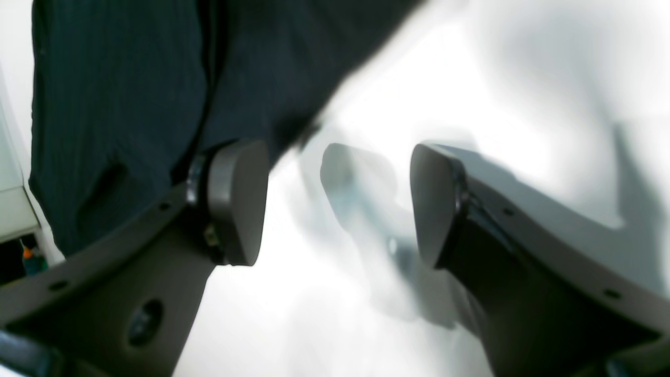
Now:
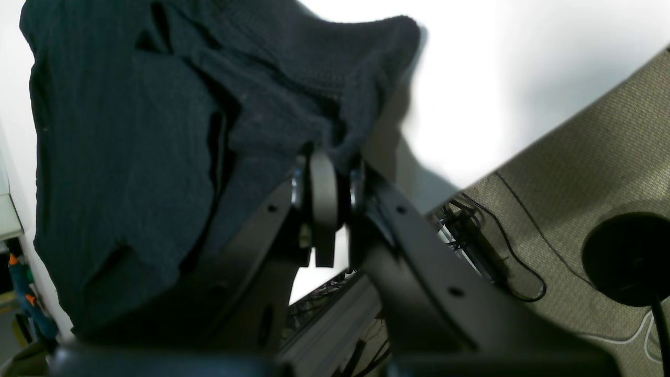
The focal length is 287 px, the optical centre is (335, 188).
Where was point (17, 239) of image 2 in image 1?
[32, 234]
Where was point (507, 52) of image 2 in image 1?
out of view
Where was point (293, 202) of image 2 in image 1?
on the gripper
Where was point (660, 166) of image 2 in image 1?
out of view
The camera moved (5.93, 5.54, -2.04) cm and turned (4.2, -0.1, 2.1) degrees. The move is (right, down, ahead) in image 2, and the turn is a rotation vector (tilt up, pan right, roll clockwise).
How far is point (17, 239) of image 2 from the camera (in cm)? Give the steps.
Match in image 1: (32, 234)
Lens distortion: too large to triangulate
Depth by eye ≈ 67.9 cm
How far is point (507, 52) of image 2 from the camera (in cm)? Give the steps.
Match in image 1: out of view, so can't triangulate
Depth by eye ≈ 8.8 cm
